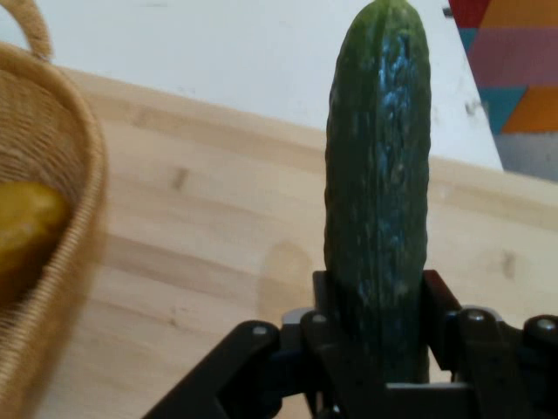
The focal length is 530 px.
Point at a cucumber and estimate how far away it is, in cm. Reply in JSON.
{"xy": [378, 120], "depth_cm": 15.2}
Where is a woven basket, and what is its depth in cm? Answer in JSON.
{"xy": [51, 139], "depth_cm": 40.4}
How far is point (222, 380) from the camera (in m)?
0.112
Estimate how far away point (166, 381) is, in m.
0.335
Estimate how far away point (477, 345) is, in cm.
11.7
